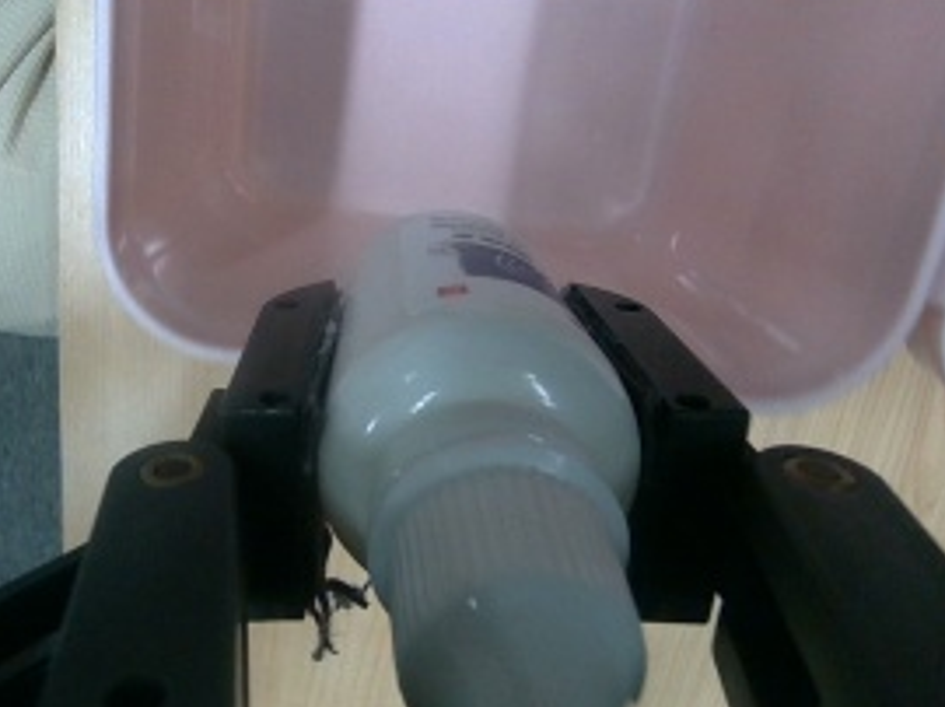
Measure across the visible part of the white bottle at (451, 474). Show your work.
Actual size: about 3.1 cm
Endpoints: (320, 477), (635, 471)
Size in the image = sqrt((635 - 320)^2 + (477 - 471)^2) = 315 px
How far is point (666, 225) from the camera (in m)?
0.256
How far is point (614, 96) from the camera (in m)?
0.250
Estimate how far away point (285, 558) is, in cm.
7.9
